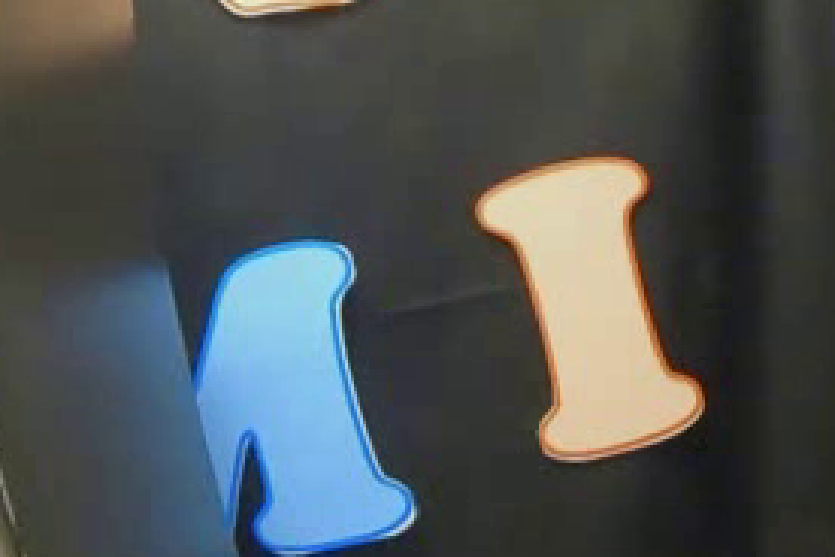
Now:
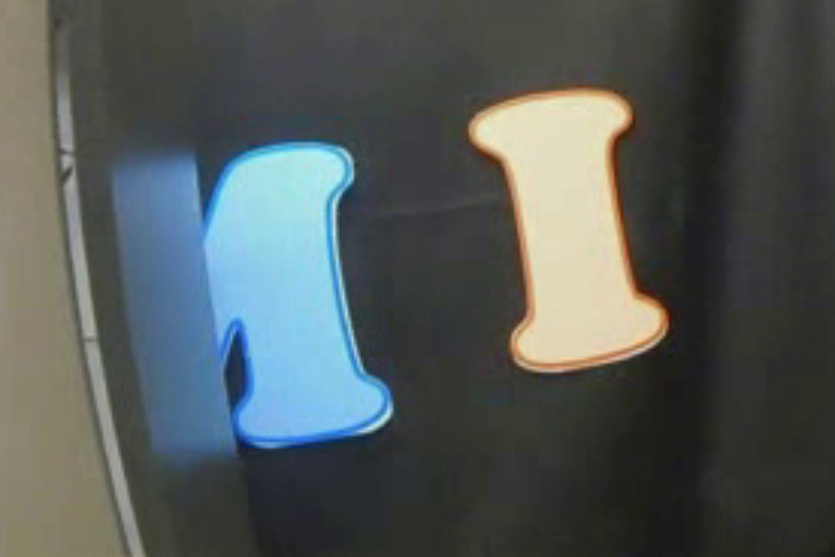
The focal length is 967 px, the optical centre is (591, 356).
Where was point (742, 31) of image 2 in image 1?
[762, 76]
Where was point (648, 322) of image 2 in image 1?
[682, 400]
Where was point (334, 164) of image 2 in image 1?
[333, 262]
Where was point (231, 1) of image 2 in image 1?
[206, 99]
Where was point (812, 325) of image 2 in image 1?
out of view
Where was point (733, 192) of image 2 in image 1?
[766, 250]
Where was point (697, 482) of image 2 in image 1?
out of view
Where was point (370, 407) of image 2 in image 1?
[393, 509]
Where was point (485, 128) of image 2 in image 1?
[491, 208]
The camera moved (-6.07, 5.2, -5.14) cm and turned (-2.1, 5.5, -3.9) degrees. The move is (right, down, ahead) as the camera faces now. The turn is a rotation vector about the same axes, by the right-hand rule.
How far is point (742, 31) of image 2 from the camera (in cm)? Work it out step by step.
Match in image 1: (762, 76)
Lens distortion: too large to triangulate
Depth by eye ≈ 100.8 cm
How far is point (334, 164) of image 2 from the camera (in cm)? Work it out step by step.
Match in image 1: (333, 262)
Lens distortion: too large to triangulate
Depth by eye ≈ 88.5 cm
